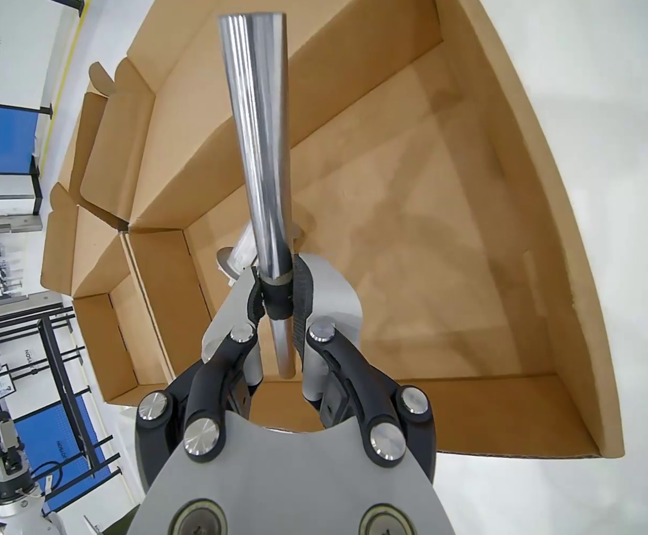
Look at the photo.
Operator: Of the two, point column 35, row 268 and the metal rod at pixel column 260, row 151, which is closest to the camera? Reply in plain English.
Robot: The metal rod at pixel column 260, row 151 is nearer the lens.
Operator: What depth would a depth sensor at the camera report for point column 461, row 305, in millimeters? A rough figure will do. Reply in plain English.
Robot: Estimated at 165 millimetres.
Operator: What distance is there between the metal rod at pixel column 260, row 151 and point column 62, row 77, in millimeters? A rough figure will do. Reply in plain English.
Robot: About 3579 millimetres, straight-line.
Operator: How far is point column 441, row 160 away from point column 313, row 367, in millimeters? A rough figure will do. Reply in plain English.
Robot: They're about 142 millimetres apart.
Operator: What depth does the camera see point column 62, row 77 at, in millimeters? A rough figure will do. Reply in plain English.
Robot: Its depth is about 1999 millimetres.
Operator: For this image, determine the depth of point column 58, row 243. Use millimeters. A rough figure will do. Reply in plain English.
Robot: It's 440 millimetres away.
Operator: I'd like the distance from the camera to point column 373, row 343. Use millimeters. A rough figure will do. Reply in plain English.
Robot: Around 201 millimetres.
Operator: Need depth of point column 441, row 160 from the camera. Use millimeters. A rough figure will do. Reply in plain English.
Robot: Its depth is about 155 millimetres.
